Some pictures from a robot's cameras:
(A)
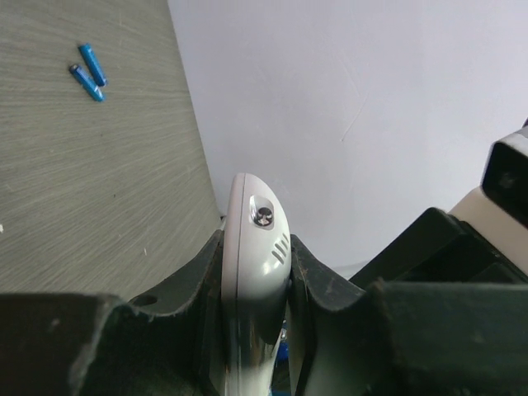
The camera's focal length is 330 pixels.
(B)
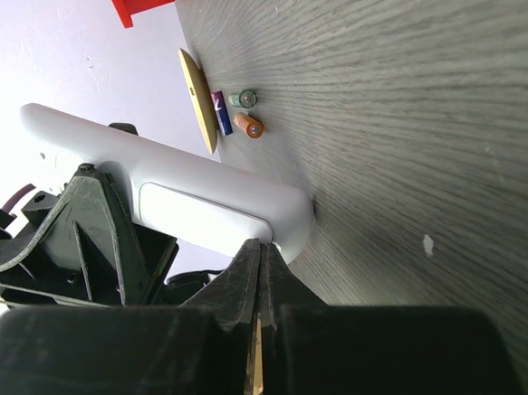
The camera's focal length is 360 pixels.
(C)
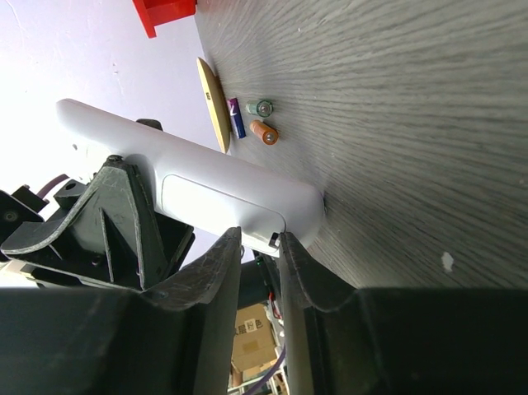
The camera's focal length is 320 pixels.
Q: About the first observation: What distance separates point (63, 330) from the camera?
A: About 31 mm.
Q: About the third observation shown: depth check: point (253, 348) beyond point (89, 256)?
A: Yep.
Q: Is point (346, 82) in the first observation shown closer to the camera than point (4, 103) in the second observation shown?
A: Nope.
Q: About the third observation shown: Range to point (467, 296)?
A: About 34 mm.
